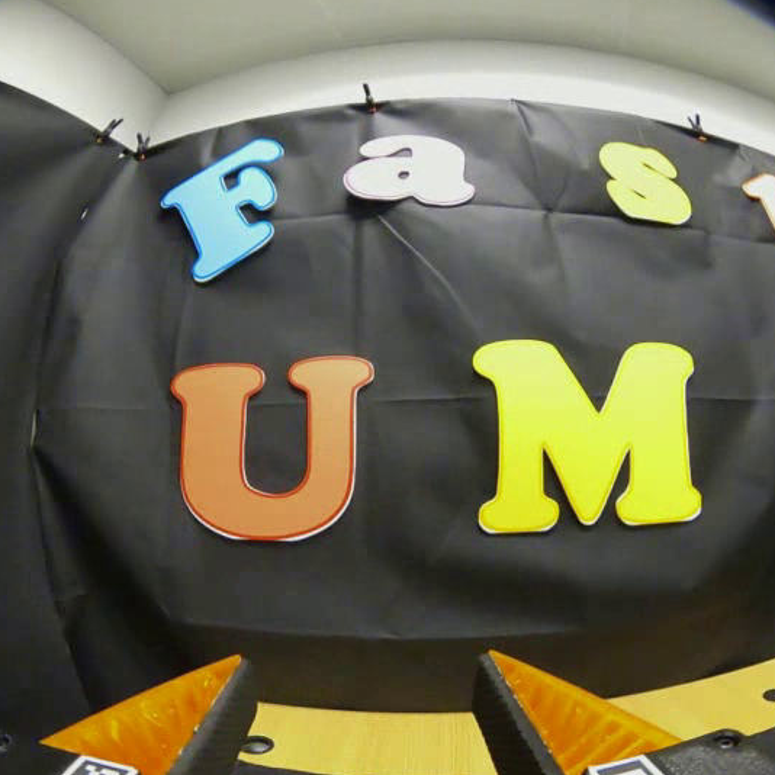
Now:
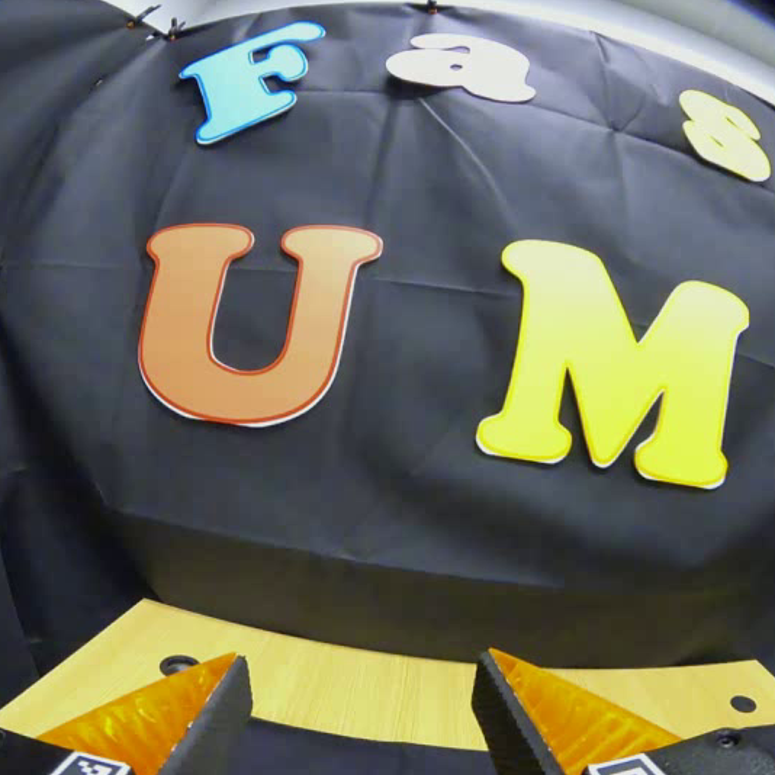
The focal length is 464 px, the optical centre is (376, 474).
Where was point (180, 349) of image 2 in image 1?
[217, 480]
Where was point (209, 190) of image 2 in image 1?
[216, 329]
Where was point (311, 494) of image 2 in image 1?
[347, 586]
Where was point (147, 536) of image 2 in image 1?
[207, 643]
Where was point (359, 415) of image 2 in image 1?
[378, 519]
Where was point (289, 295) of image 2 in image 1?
[303, 424]
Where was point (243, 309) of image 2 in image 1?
[266, 441]
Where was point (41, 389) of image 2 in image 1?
[92, 514]
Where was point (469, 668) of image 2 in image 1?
hidden
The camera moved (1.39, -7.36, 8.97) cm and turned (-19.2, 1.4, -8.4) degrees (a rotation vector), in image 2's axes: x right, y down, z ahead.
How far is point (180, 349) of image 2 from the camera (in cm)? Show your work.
In image 1: (217, 480)
Lens distortion: too large to triangulate
Depth by eye ~ 53.8 cm
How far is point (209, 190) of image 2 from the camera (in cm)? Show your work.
In image 1: (216, 329)
Lens distortion: too large to triangulate
Depth by eye ~ 50.6 cm
